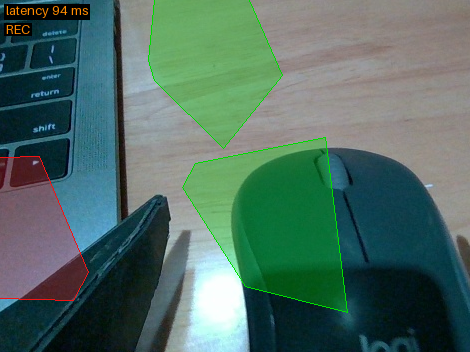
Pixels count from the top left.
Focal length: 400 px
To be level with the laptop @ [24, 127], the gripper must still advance 4.7cm.
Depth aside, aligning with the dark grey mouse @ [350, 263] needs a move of 0.4cm right and 0.1cm down.
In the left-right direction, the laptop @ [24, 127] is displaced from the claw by 10.7cm left.
